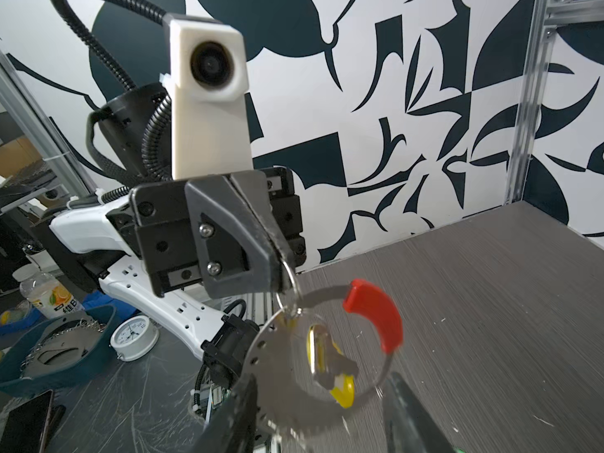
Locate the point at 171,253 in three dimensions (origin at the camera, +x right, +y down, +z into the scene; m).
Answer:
(-0.076, 0.015, 0.170)

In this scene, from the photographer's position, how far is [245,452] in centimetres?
6.4

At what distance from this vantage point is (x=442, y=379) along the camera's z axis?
43.7 centimetres

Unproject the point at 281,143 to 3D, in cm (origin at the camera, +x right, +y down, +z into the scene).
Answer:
(-4.6, -17.6, 63.2)

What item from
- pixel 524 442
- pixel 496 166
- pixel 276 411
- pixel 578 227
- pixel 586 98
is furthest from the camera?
pixel 496 166

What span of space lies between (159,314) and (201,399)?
18.8 centimetres

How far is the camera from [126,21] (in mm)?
499

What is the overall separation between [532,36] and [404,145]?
338 mm

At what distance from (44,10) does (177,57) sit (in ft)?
1.839

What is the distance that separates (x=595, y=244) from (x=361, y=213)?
516 mm

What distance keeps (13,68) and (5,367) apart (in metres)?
0.586

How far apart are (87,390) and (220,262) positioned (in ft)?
2.228

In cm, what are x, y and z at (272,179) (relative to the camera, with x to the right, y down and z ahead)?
(-2.0, -3.1, 19.7)

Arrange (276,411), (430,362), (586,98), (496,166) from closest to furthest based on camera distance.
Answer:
(276,411) → (430,362) → (586,98) → (496,166)

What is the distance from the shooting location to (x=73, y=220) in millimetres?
403

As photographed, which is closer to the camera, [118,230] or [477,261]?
[118,230]

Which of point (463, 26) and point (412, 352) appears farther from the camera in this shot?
point (463, 26)

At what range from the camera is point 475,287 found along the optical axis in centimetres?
55.0

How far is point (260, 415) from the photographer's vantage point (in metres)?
0.075

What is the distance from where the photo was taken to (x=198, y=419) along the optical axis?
0.500 m

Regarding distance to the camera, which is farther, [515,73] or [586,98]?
[515,73]

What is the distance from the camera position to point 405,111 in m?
0.633

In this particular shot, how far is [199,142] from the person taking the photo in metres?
0.159
